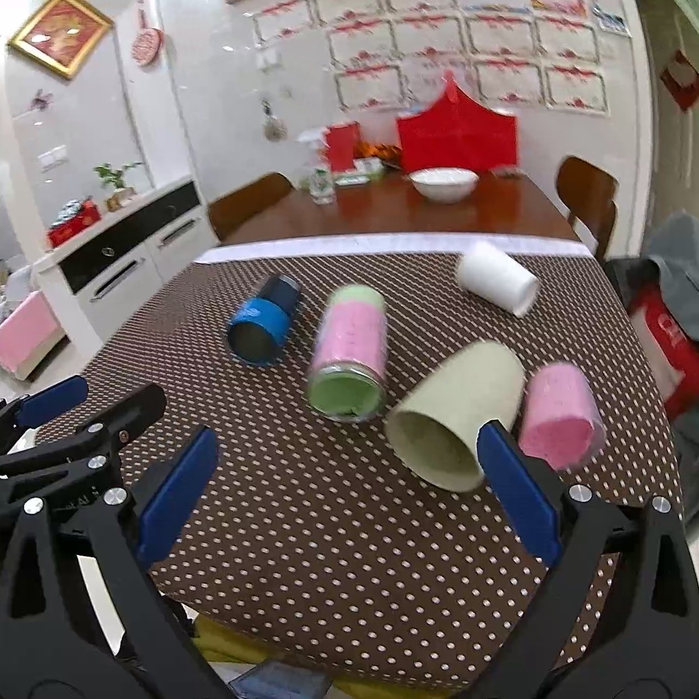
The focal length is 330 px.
Query: Would an on-camera flash light the pink cup at (559, 416) less strongly than the white cup at (497, 275)?
Result: no
Query: If you cut out the pale green cup at (454, 412) and the pink cup at (559, 416) and pasted them in a row reversing their left-to-right order, which would be leftmost, the pink cup at (559, 416) or the pale green cup at (454, 412)?
Result: the pink cup
Query: If the pale green cup at (454, 412) and the blue cup at (262, 318) swapped places, on which side of the pale green cup at (454, 412) would the blue cup at (262, 318) then be in the image, right or left?
Result: right
Query: If the blue cup at (262, 318) were stacked directly on top of the pink cup at (559, 416), which way would the blue cup at (262, 318) have to shift sideways in the image: right or left?
Result: right
Query: If a printer prints this photo starting from its bottom edge, which of the pink cup at (559, 416) or the white cup at (497, 275) gets printed first?
Result: the pink cup
Query: If the camera turned away from the white cup at (497, 275) by mistake, from which edge of the view would the white cup at (497, 275) leave, right or left?
Result: right
